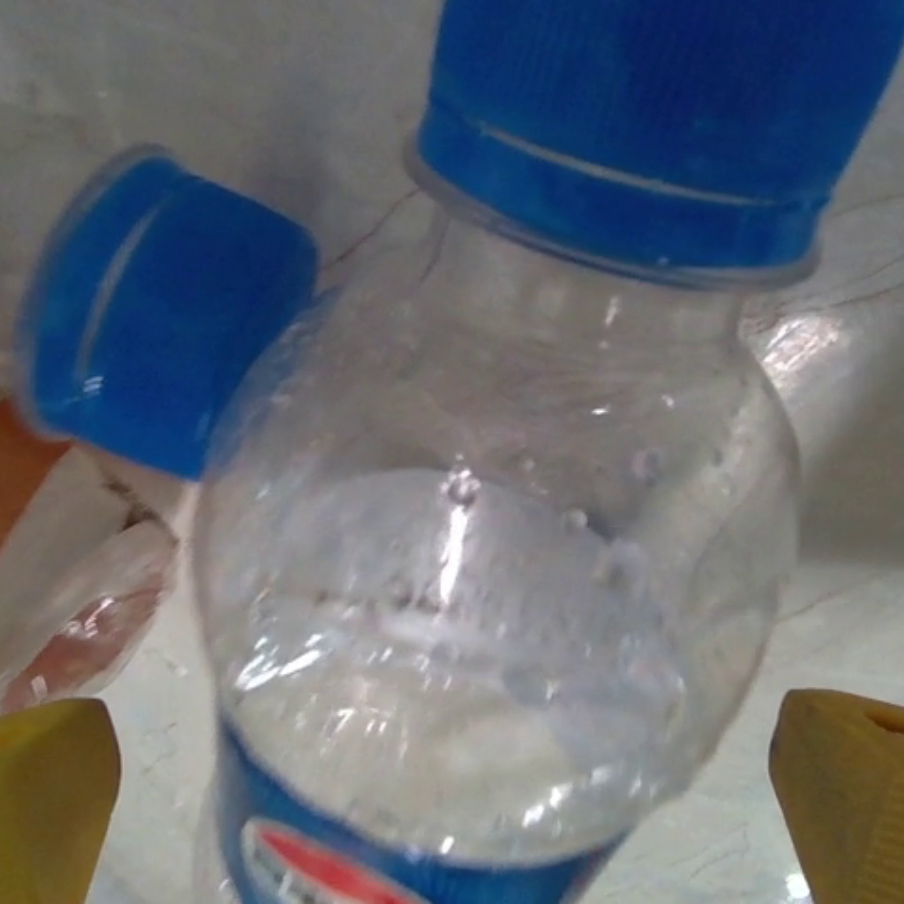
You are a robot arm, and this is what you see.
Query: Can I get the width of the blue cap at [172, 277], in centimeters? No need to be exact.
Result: 2 cm
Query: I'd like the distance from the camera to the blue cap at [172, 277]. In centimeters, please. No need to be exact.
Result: 7 cm
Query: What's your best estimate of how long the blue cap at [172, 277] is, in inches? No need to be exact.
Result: 1 in
